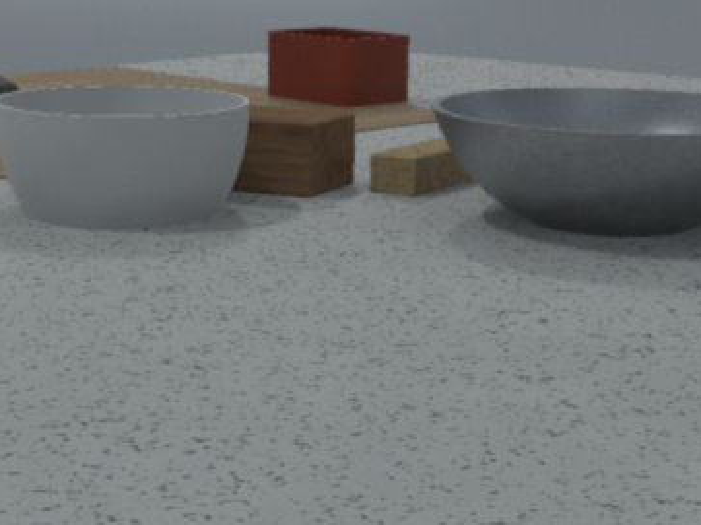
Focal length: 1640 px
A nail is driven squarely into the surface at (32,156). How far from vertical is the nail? 80°
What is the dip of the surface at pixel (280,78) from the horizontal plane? 90°
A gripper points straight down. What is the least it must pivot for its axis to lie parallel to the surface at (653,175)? 31°
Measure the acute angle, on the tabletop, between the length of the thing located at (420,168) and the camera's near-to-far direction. 32°
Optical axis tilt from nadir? 77°
